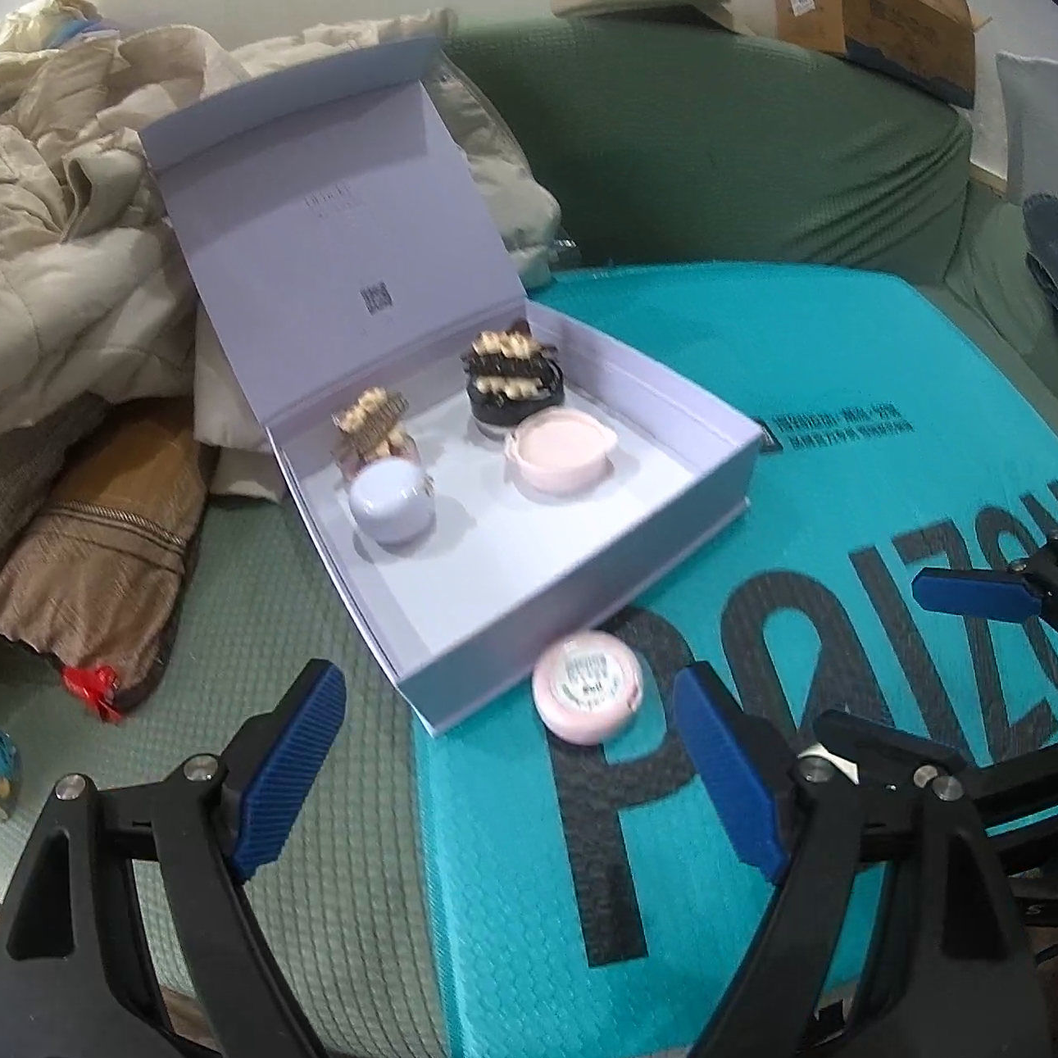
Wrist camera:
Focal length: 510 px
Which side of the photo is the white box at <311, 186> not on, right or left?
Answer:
Right
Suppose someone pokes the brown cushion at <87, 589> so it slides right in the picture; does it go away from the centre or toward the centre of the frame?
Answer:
Toward the centre
